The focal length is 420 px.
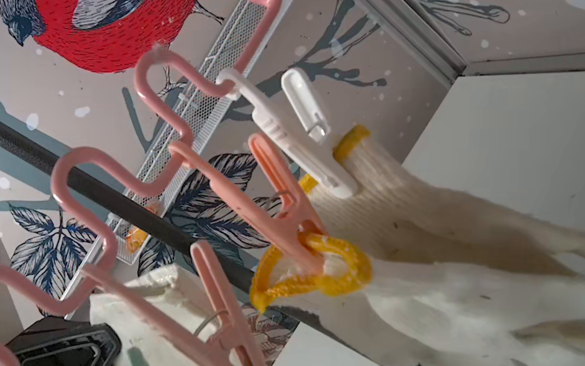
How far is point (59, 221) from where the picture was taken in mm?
651

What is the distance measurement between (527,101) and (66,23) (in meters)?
0.660

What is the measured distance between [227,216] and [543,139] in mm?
469

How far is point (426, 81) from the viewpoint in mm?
826

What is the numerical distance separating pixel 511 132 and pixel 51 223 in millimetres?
699

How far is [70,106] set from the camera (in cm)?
63.0

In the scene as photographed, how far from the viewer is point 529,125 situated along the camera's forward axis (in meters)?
0.593

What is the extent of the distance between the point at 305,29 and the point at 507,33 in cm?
29.7

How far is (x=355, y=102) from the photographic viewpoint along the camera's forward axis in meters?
0.791

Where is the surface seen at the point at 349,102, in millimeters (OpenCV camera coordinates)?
(93, -130, 786)

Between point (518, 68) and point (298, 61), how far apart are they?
327 mm

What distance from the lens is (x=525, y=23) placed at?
0.647m

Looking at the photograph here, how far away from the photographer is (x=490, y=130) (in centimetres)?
64.2

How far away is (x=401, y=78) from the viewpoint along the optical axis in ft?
2.657

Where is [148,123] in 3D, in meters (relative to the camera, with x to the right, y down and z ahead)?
(-0.242, -0.090, 0.675)

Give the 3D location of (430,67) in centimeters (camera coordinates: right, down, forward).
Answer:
(23.6, -18.7, 81.1)

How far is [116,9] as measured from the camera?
0.629 metres
